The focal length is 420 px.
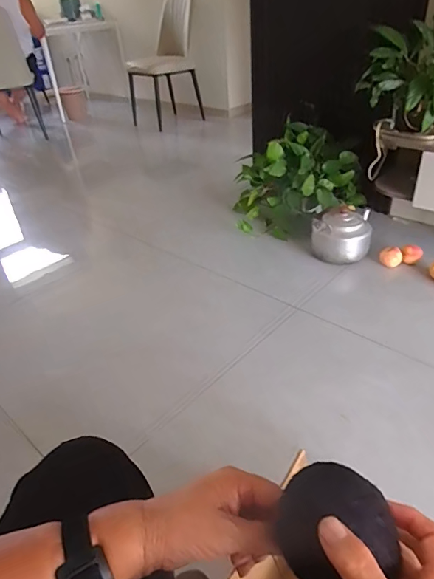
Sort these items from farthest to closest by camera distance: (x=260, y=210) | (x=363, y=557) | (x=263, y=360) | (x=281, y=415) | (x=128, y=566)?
(x=260, y=210)
(x=263, y=360)
(x=281, y=415)
(x=128, y=566)
(x=363, y=557)

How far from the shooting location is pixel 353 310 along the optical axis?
4.744ft

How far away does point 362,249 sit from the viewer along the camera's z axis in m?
1.489

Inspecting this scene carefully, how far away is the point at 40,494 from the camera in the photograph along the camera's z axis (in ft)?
1.431

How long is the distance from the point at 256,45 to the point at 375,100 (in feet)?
2.895

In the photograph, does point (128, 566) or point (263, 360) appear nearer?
point (128, 566)

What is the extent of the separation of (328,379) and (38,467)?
805mm

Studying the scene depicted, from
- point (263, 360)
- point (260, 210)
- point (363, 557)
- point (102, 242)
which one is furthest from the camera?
point (102, 242)

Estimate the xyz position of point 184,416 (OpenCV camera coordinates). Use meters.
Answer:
(-0.079, 0.307, 1.010)

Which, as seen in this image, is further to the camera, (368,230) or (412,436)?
(368,230)

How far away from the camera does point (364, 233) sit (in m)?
1.452

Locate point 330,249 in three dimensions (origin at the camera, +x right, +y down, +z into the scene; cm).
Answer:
(39.8, -14.1, 147.4)

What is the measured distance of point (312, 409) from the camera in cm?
103.9

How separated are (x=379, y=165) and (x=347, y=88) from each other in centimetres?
45.2

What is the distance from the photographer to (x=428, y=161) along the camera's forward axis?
1.297 metres

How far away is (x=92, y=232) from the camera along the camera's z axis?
6.793 ft

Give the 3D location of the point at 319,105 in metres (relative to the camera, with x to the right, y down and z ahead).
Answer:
(0.463, -0.829, 1.886)

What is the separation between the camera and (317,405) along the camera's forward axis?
1046 mm

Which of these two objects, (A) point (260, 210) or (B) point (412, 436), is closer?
(B) point (412, 436)

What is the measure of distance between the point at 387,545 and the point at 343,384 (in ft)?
2.707

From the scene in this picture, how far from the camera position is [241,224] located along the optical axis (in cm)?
165.8

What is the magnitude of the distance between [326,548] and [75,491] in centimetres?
28.7

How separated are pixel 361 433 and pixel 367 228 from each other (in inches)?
29.95
